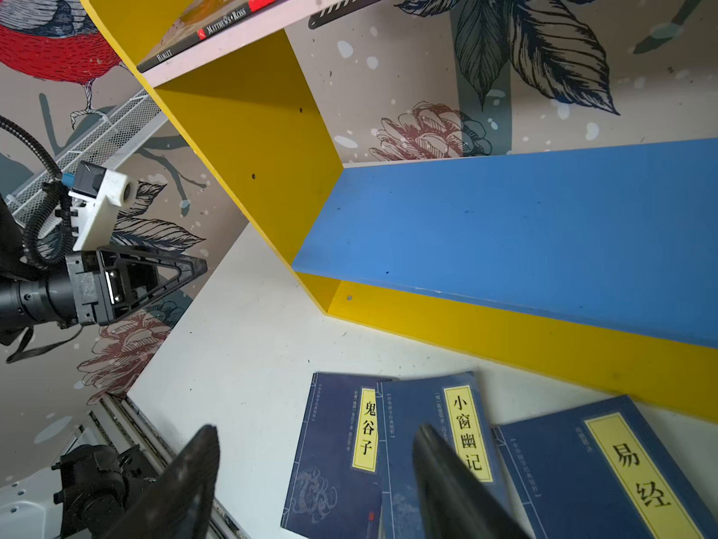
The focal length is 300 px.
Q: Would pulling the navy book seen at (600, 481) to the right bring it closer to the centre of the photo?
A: no
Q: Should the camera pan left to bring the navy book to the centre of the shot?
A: no
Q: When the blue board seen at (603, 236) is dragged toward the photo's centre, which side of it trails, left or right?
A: right
